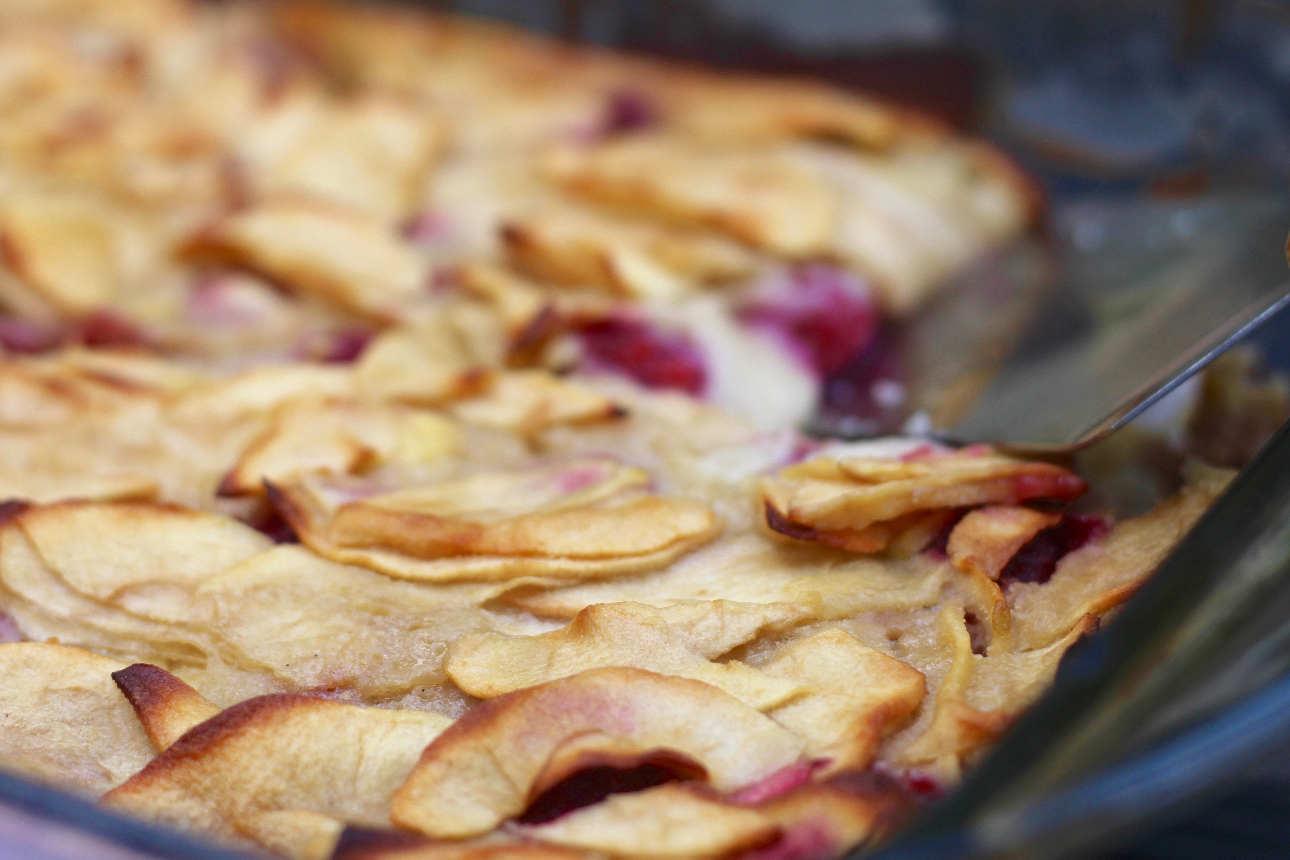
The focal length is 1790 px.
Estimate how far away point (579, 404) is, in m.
0.25
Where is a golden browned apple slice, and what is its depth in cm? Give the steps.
Pixel: (502, 525)
Edges: (293, 525), (719, 521)
Apparent span = √((719 - 293)² + (525 - 521)²) = 426 px
True span ≈ 5.2 cm
Distance = focal length · true span / apparent span = 1790 · 5.2 / 426 = 21.8 cm
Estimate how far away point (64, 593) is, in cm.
21.5
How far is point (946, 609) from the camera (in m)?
0.21
